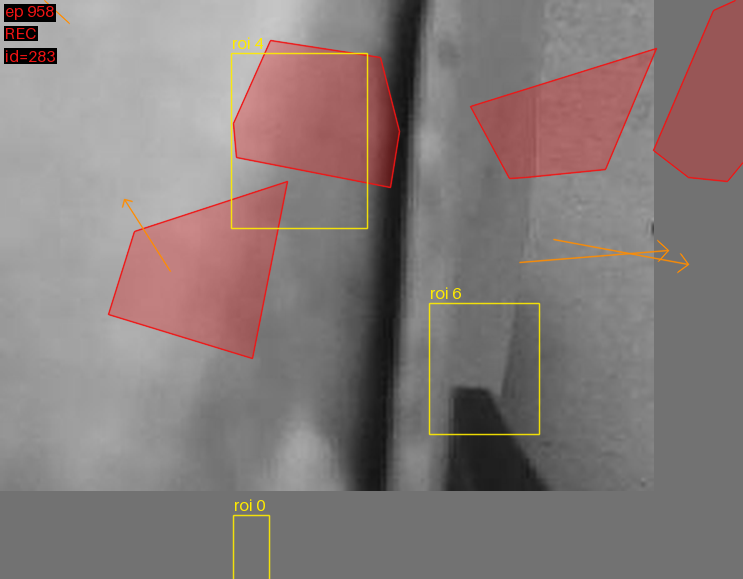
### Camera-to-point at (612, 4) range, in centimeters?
30.1cm.

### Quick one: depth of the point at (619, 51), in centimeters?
29.8cm.

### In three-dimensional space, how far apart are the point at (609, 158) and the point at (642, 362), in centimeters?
4.9cm.

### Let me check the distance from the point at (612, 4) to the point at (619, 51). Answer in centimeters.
1.3cm.

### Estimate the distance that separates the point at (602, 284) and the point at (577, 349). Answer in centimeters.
1.6cm.

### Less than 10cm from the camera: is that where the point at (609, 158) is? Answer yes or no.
No.

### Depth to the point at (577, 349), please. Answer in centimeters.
28.6cm.

